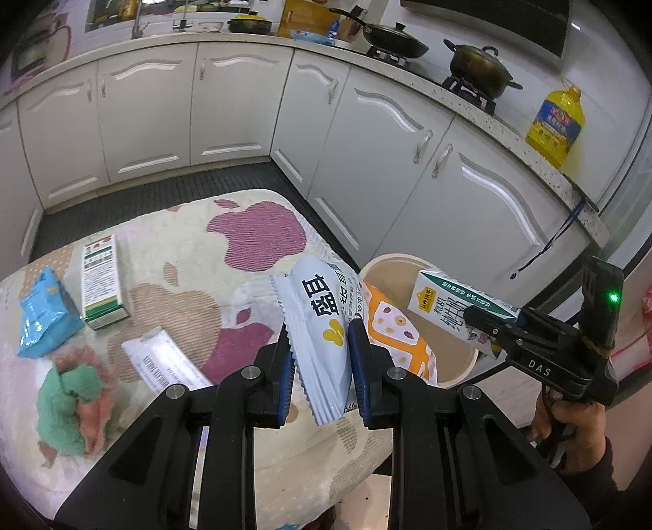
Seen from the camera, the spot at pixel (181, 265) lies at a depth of 256 mm.
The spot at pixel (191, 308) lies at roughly 229 mm from the camera.
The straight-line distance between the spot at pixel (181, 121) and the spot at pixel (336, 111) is 723 mm.
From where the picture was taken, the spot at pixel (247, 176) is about 1240 mm away.
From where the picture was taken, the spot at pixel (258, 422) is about 64 mm away.
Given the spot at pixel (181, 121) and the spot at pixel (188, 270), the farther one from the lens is the spot at pixel (181, 121).
